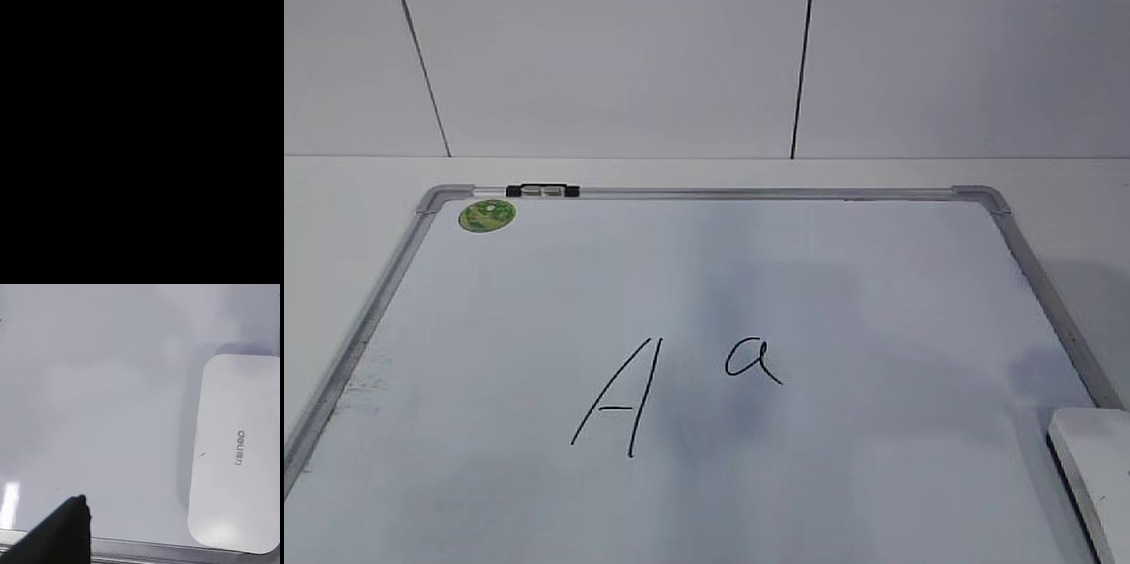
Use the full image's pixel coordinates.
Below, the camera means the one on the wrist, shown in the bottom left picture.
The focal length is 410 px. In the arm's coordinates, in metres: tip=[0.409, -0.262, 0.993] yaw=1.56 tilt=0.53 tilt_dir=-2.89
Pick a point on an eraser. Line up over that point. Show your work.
Eraser: at (242, 462)
Where the gripper would land: (215, 492)
Error right in the picture ≈ 0.018 m
Error up in the picture ≈ 0.019 m
Picture right, in the arm's axes = (cos(yaw), sin(yaw)) = (cos(1.56), sin(1.56)) = (0.011, 1.000)
Picture up, in the arm's axes = (-sin(yaw), cos(yaw)) = (-1.000, 0.011)
Move = error right × picture right + error up × picture up = 0.018 × (0.011, 1.000) + 0.019 × (-1.000, 0.011) = (-0.019, 0.018) m
Goal = tip + move = (0.409, -0.262) + (-0.019, 0.018) = (0.390, -0.244) m
Length of the move = √((-0.019)² + 0.018²) = 0.026 m
Already lined up (within 0.02 m)? 0.026 ≥ 0.02, so no
